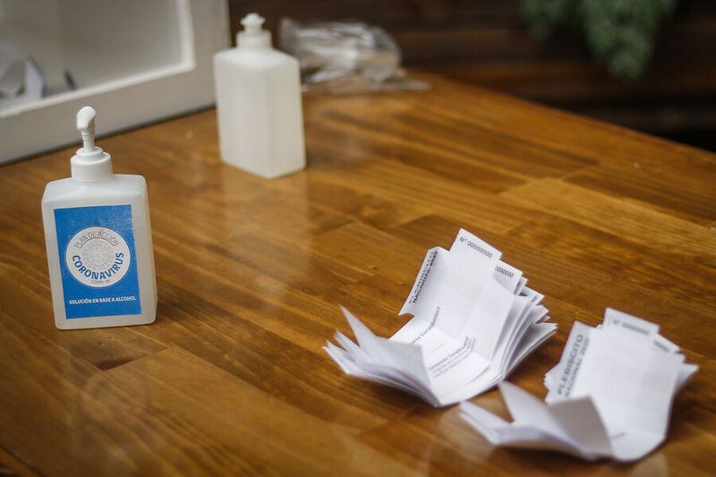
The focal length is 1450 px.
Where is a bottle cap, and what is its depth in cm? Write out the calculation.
Pixel: (89, 152)
Edge pixels: (84, 106), (92, 180)
Size in the image = √((92 - 84)² + (180 - 106)²) = 74 px
True size ≈ 5.6 cm
Depth = focal length × true size / size in the image = 1450 × 5.6 / 74 = 109.7 cm
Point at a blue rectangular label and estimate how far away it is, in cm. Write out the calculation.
Pixel: (98, 261)
Edge pixels: (89, 207), (106, 315)
Size in the image = √((106 - 89)² + (315 - 207)²) = 109 px
True size ≈ 8.3 cm
Depth = focal length × true size / size in the image = 1450 × 8.3 / 109 = 110.4 cm
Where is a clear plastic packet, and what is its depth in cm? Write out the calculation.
Pixel: (345, 56)
Edge pixels: (281, 38), (428, 85)
Size in the image = √((428 - 281)² + (85 - 38)²) = 154 px
True size ≈ 18.5 cm
Depth = focal length × true size / size in the image = 1450 × 18.5 / 154 = 174.2 cm
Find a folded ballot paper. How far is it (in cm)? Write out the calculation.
Pixel: (595, 395)
Edge pixels: (486, 438), (683, 359)
Size in the image = √((683 - 486)² + (438 - 359)²) = 212 px
True size ≈ 14.8 cm
Depth = focal length × true size / size in the image = 1450 × 14.8 / 212 = 101.2 cm
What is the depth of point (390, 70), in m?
1.75
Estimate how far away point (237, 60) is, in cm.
142.7
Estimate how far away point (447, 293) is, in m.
1.13
